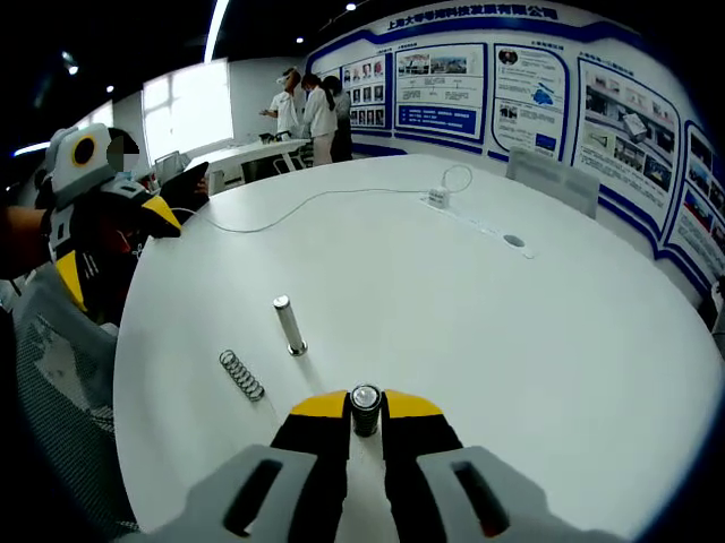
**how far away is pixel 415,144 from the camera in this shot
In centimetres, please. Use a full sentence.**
Seen from the camera, pixel 415,144 lies at a depth of 238.1 centimetres.

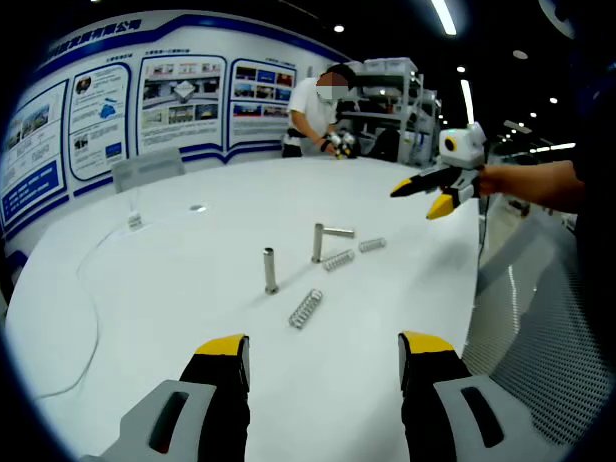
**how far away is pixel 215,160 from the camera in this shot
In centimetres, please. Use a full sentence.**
Seen from the camera, pixel 215,160 lies at a depth of 214.0 centimetres.

